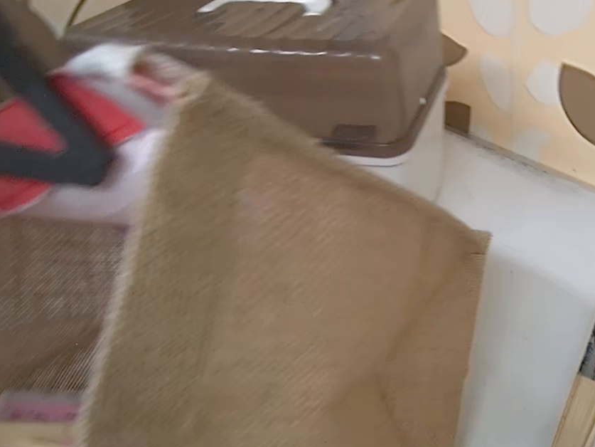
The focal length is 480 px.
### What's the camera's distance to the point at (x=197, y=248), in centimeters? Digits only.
15.2

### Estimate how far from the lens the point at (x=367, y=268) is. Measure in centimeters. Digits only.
21.0

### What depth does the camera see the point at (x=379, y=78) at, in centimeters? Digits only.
38.6

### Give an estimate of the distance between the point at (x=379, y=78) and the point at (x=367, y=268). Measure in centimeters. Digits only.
22.0

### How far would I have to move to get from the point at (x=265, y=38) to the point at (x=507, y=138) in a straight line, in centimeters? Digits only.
36.6

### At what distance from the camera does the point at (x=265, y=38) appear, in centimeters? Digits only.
43.1

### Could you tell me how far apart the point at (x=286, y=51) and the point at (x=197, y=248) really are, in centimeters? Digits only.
29.2

